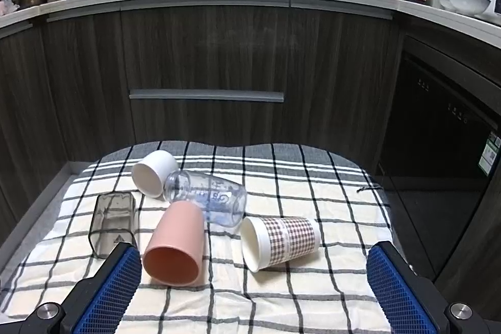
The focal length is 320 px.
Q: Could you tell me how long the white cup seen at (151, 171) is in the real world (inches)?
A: 3.4 in.
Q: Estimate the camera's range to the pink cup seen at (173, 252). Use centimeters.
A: 37.1 cm.
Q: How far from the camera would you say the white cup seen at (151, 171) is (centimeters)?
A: 50.2 cm.
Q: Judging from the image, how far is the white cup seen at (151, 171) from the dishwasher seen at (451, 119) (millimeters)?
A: 698 mm.
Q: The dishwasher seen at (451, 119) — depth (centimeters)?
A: 67.2 cm.
